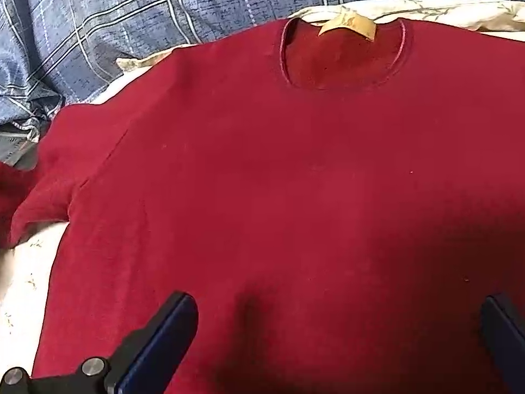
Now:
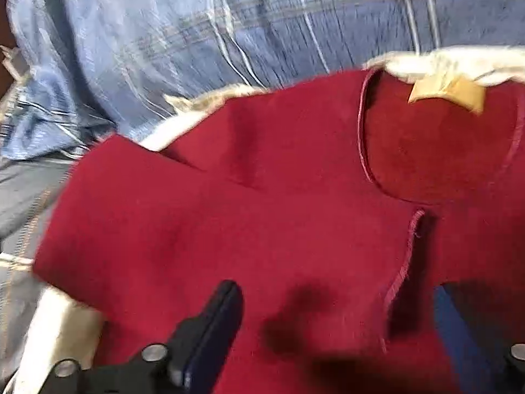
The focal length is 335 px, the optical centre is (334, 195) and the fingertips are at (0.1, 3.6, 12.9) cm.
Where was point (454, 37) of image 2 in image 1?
out of view
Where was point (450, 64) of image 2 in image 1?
[350, 10]
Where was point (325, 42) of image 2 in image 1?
[254, 3]
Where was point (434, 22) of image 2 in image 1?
out of view
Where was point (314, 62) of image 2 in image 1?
[245, 19]
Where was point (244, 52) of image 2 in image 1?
[189, 15]
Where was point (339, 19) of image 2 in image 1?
out of view
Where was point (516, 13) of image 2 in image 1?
out of view
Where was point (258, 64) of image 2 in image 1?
[199, 25]
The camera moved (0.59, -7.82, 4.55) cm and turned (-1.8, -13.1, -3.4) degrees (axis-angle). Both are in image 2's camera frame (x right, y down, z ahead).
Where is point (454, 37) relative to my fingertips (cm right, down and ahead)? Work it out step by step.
In image 1: out of view, so can't triangulate
Depth ≈ 19.1 cm
Right of the camera ≈ 7.8 cm
Down from the camera ≈ -10.3 cm
Offset = (right, down, depth) - fingertips = (7.8, -10.3, 19.1) - (0.1, 3.6, 12.9) = (7.7, -13.9, 6.2) cm
Between the fingers? no
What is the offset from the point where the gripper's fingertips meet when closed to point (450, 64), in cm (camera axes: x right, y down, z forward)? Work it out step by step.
In image 1: (350, 10)
Lens distortion: too large to triangulate
Depth ≈ 20.2 cm
Right of the camera ≈ 7.7 cm
Down from the camera ≈ -8.7 cm
Offset = (right, down, depth) - fingertips = (7.7, -8.7, 20.2) - (0.1, 3.6, 12.9) = (7.6, -12.3, 7.3) cm
Between the fingers? no
